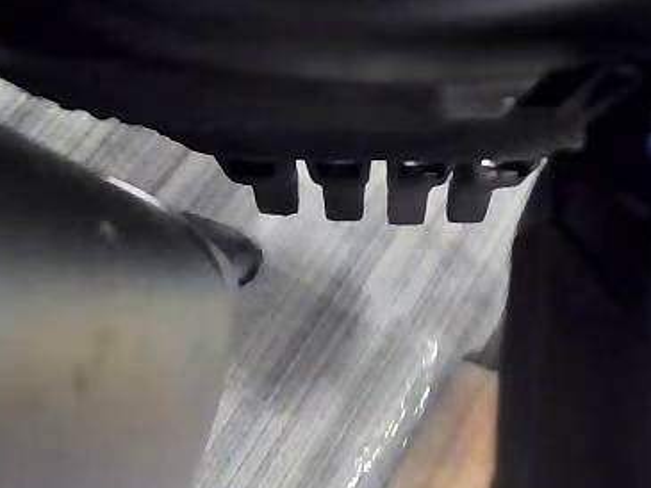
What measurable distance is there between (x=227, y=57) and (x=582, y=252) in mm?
42

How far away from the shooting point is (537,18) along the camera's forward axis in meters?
0.047

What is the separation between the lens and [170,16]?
5.2cm

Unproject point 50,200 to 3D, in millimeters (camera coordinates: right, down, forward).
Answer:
(-32, -5, 67)

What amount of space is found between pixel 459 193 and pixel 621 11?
8.6cm

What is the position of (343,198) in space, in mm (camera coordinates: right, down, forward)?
(4, -11, 129)

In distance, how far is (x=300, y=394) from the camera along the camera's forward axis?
0.628 metres

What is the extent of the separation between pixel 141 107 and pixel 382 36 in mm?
33

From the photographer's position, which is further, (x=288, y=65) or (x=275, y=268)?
(x=275, y=268)

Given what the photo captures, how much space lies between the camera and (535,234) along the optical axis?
0.062 meters

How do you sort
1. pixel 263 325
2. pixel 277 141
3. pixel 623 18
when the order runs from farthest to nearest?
pixel 263 325 → pixel 277 141 → pixel 623 18

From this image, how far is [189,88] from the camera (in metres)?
0.063

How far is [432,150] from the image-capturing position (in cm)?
7.3

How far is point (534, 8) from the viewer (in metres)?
0.046

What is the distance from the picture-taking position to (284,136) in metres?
0.072

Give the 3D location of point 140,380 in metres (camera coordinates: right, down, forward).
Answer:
(-0.025, 0.019, 0.076)

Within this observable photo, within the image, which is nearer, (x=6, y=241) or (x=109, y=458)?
(x=6, y=241)

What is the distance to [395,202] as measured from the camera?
0.130 m

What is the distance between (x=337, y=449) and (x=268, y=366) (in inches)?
5.41

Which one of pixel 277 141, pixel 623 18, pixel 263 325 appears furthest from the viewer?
pixel 263 325

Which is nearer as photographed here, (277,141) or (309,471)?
(277,141)

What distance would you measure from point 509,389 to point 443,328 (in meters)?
0.632
